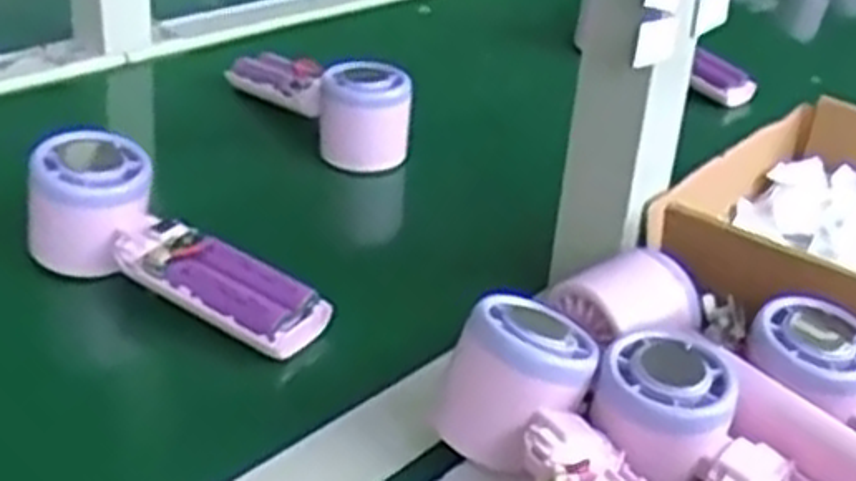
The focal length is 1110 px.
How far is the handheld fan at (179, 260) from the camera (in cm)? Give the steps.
Opposite edges: (26, 187), (333, 307)
True size ≈ 16.2 cm
Size in the image = sqrt((333 - 26)^2 + (307 - 187)^2) = 330 px
Distance from the camera = focal length * true size / size in the image = 1110 * 16.2 / 330 = 54.5 cm
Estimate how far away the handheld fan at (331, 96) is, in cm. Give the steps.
Opposite edges: (224, 78), (412, 93)
True size ≈ 12.4 cm
Size in the image = sqrt((412 - 224)^2 + (93 - 78)^2) = 189 px
Distance from the camera = focal length * true size / size in the image = 1110 * 12.4 / 189 = 72.8 cm
